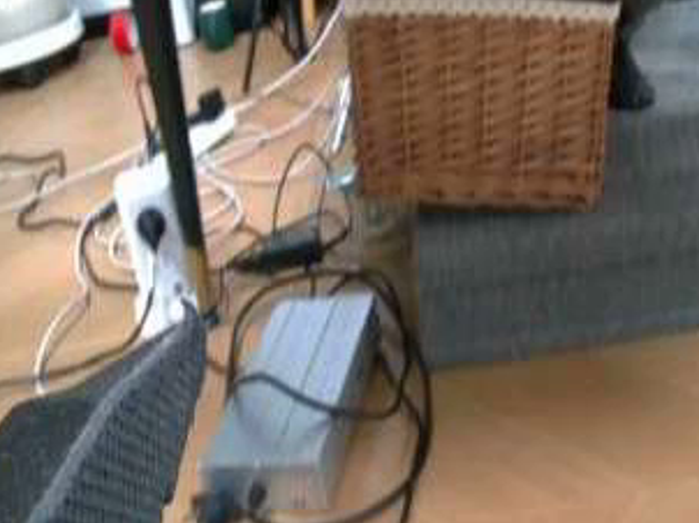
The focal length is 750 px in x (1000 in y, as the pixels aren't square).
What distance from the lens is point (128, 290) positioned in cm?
123.5

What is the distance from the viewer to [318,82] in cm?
185.6

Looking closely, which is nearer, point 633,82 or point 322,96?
point 633,82

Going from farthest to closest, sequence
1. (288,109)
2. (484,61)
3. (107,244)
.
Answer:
(288,109), (107,244), (484,61)

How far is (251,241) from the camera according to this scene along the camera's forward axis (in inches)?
50.48

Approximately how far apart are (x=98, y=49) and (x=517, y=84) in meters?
2.023

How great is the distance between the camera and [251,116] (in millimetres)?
1762

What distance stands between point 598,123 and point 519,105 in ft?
0.307

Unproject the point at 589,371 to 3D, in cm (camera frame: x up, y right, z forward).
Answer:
(-9.5, 28.1, 84.0)

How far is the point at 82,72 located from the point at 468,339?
1.800 metres

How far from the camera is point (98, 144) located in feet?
5.972

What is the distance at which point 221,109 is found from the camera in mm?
1660

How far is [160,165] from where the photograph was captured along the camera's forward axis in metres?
1.105

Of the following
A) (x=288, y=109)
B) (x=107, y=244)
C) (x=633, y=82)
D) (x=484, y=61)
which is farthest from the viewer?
(x=288, y=109)

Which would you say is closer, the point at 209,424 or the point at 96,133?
the point at 209,424

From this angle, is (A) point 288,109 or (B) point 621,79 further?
(A) point 288,109

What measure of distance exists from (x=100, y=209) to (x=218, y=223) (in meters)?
0.256

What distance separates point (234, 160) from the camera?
1563 millimetres

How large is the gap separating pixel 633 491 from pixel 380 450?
26.9 centimetres

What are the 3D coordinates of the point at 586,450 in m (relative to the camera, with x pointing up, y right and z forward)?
(-0.147, 0.249, 0.749)

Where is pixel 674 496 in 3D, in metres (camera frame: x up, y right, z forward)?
(-0.169, 0.315, 0.678)

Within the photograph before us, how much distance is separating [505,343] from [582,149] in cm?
19.4

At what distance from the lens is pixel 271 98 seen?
1.836 meters
